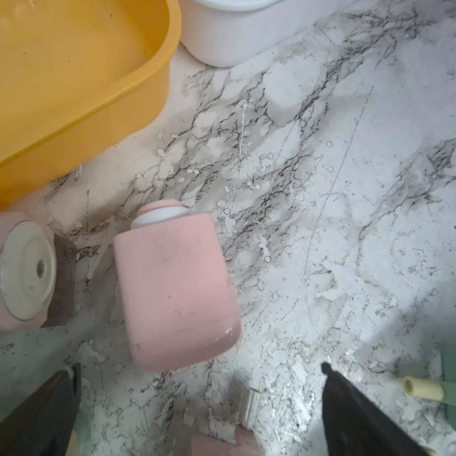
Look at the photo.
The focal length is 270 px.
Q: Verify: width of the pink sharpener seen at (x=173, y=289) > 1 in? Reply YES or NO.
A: YES
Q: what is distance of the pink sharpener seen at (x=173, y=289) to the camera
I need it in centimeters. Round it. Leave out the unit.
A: 12
